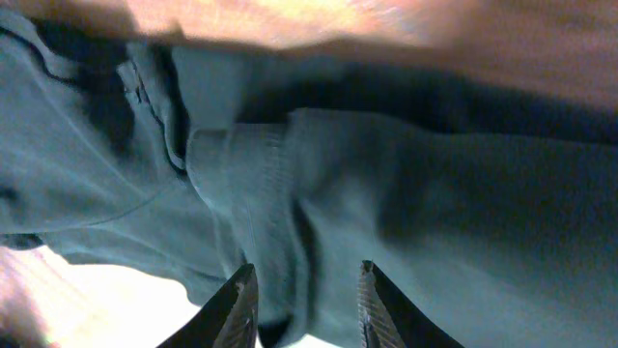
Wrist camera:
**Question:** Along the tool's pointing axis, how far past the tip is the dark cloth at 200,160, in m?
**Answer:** 0.057 m

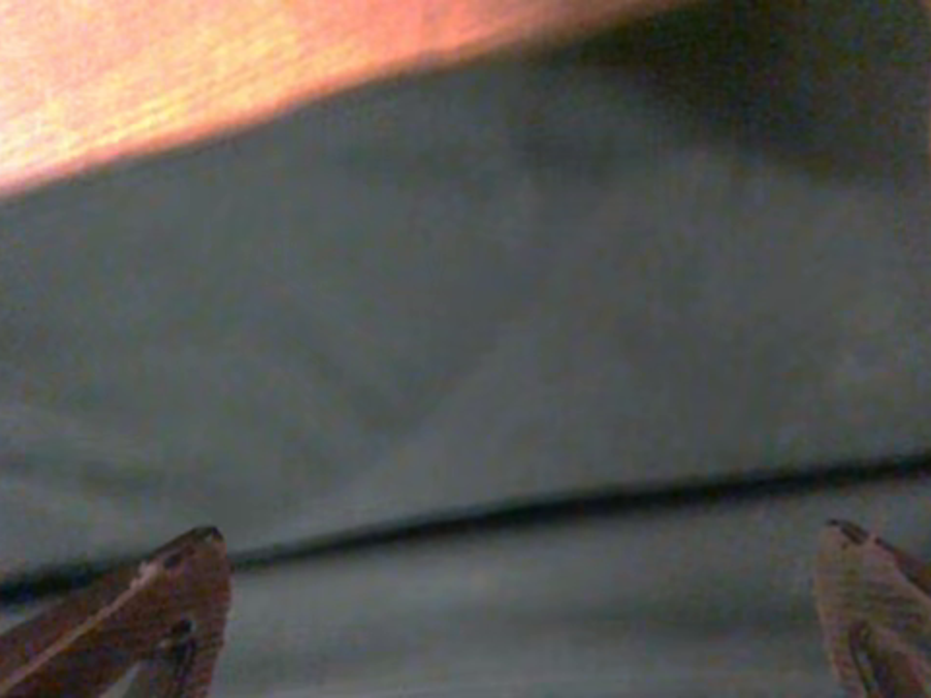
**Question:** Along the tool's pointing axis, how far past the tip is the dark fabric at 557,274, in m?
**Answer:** 0.129 m

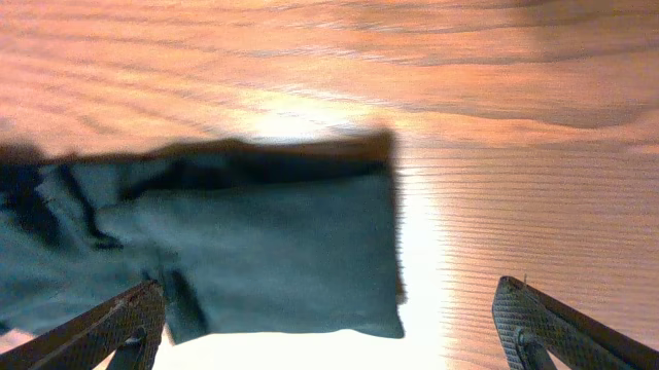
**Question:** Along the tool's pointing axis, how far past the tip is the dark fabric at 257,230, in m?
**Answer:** 0.114 m

